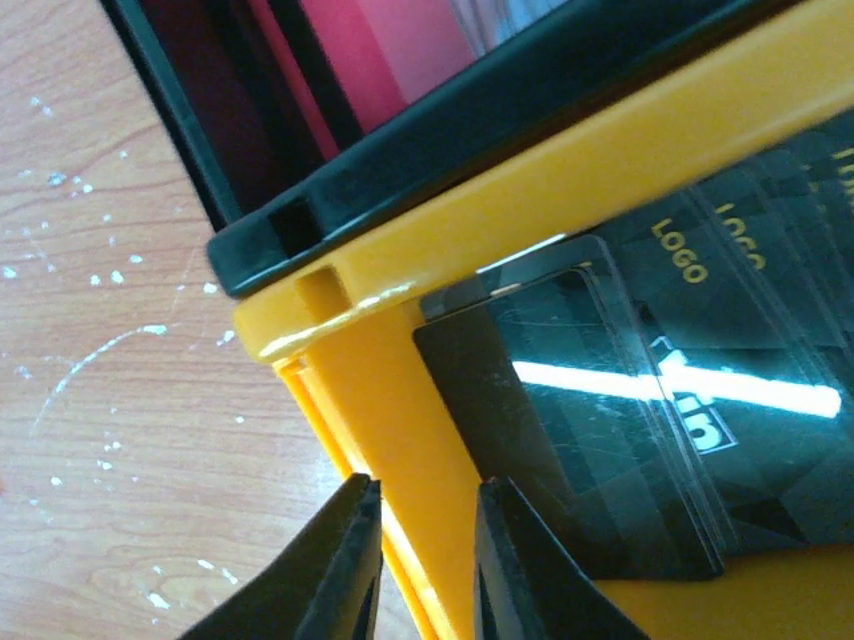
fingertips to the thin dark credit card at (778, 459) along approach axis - 16 mm.
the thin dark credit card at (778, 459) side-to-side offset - Right by 74 mm.
